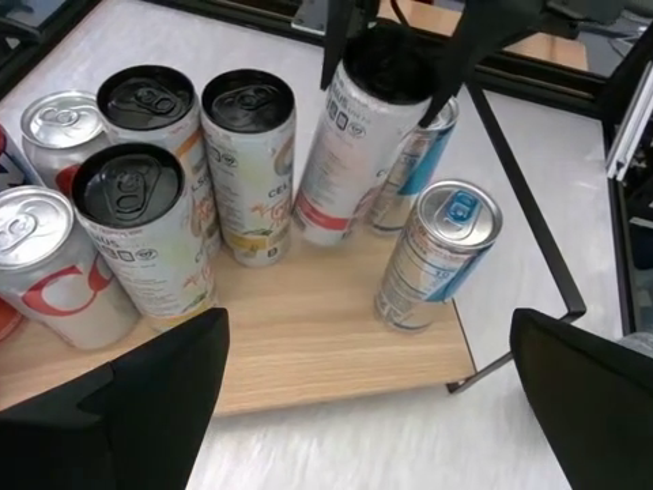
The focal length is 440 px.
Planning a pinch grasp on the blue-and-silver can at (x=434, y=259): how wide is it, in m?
0.049
